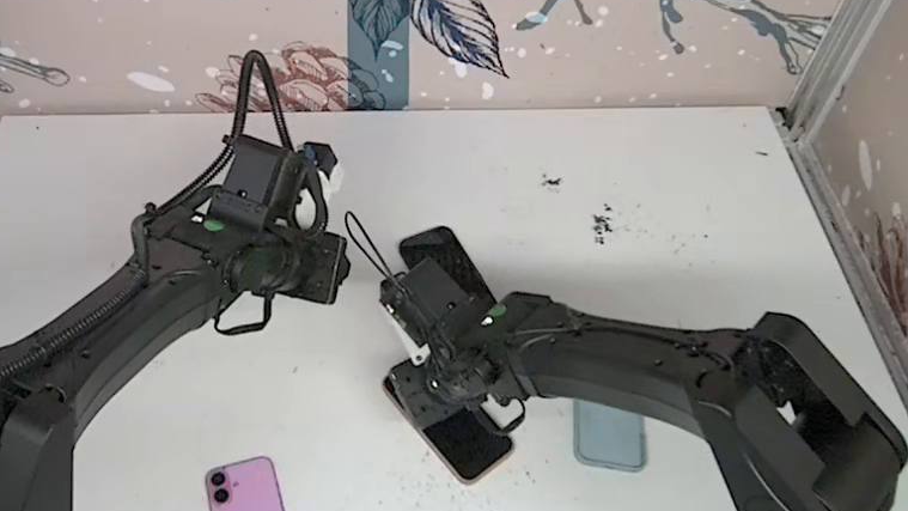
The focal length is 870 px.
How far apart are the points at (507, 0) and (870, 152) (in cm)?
50.5
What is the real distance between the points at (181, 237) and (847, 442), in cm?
45.7
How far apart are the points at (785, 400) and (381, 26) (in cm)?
74.6
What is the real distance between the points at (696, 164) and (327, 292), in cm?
65.1
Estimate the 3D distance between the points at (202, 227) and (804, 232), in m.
0.830
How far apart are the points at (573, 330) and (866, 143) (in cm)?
72.6
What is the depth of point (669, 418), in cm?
55.7
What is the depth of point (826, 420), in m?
0.533
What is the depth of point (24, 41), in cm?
117.6
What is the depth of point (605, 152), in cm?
120.7
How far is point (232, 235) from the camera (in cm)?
66.2
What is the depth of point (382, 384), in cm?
95.1
